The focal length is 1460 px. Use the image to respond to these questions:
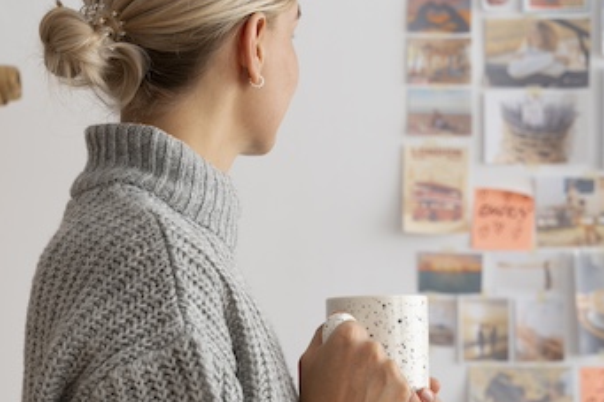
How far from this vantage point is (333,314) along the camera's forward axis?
113cm

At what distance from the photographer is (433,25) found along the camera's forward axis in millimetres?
2184

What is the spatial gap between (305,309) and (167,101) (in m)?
1.04

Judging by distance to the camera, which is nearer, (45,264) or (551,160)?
(45,264)

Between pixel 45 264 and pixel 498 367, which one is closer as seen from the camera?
pixel 45 264

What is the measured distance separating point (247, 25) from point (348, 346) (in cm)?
25

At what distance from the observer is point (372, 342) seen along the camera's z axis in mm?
1048

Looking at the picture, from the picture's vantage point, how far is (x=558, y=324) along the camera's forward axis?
7.04 ft

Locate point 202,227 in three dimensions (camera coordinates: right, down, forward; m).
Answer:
(-0.07, 0.02, 1.07)

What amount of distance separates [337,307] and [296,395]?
0.09 meters

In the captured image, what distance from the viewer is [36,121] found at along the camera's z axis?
2140 millimetres

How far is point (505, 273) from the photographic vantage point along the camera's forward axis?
7.06 ft

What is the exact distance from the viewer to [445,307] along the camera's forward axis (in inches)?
84.3

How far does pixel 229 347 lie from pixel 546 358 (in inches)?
48.7

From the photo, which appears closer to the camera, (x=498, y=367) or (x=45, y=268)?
(x=45, y=268)

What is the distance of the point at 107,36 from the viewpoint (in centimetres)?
106

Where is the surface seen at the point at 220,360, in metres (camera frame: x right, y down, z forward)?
(-0.05, 0.11, 0.96)

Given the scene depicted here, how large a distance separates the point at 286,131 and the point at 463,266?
12.9 inches

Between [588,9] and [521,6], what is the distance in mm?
103

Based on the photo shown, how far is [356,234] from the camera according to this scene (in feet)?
7.02

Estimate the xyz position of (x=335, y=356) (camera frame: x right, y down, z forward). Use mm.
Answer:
(24, 112, 1040)
